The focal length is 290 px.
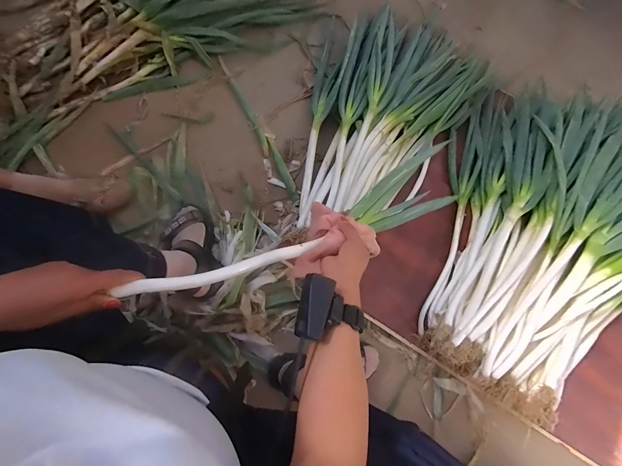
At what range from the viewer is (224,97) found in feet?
2.685

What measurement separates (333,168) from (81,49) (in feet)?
2.458

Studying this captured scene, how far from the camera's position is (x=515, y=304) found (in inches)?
23.98

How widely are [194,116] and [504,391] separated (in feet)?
3.372

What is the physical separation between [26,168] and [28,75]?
25.3 cm

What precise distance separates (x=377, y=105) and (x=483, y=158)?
0.310 meters

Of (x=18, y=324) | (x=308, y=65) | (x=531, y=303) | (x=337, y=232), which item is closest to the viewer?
(x=18, y=324)

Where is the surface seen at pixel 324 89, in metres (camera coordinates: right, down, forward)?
(0.038, -0.408, 0.821)

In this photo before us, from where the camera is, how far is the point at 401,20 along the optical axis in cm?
88.7

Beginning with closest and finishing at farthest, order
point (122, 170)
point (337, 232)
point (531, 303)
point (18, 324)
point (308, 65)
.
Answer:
1. point (18, 324)
2. point (337, 232)
3. point (531, 303)
4. point (122, 170)
5. point (308, 65)

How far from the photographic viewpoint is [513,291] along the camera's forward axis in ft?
2.007

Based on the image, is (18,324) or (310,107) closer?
(18,324)

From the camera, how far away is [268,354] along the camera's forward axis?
0.658 metres

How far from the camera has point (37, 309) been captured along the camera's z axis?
275mm

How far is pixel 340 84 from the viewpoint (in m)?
0.774

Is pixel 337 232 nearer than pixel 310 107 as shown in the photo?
Yes

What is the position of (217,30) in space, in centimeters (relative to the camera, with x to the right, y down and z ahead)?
(-26.9, -58.3, 82.8)

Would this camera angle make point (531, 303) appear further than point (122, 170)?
No

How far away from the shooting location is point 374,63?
2.522 ft

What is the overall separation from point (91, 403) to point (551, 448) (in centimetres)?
101.7

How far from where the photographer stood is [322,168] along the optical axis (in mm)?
696

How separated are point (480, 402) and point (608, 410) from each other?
0.288 meters

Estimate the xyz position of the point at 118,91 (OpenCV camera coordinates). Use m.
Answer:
(-0.542, -0.399, 0.812)
